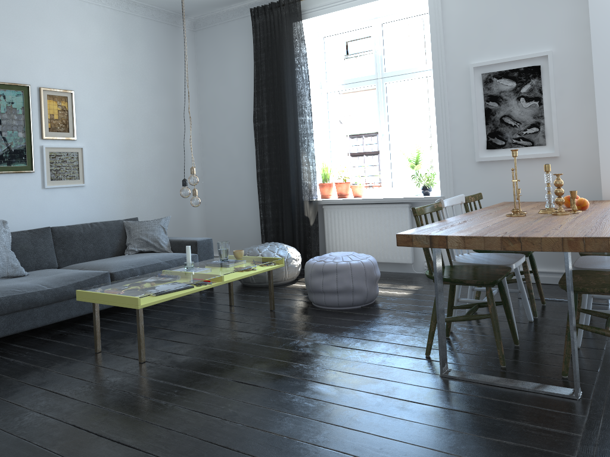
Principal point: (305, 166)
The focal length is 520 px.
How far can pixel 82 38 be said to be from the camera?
17.7 ft

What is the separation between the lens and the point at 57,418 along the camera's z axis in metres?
2.37

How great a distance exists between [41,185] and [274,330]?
2.83 m

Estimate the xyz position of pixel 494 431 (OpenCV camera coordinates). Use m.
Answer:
(0.73, 1.03, 2.03)

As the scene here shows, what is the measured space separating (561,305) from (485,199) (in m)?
1.22

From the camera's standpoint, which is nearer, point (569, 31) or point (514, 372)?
point (514, 372)

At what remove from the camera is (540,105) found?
14.7 ft

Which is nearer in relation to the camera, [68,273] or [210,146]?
[68,273]

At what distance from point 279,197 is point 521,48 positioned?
287cm

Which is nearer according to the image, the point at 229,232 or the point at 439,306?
the point at 439,306

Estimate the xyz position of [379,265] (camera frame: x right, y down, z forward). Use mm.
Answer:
(778, 1032, 5458)

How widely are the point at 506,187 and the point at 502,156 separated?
28cm

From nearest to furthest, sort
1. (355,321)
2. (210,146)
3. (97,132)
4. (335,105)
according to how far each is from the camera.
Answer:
1. (355,321)
2. (97,132)
3. (335,105)
4. (210,146)

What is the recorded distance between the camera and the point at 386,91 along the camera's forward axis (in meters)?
5.80

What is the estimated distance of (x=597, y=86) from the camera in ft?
13.3

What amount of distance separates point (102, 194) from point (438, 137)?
3471mm

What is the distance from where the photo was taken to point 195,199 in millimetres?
3714

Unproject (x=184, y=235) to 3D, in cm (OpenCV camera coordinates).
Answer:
(-146, 85, 640)

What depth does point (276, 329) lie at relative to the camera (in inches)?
141

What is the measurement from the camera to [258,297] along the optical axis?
4.57 meters

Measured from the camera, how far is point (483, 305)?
303cm

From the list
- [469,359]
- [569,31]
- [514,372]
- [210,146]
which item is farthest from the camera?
[210,146]

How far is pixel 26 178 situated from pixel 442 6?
419 cm
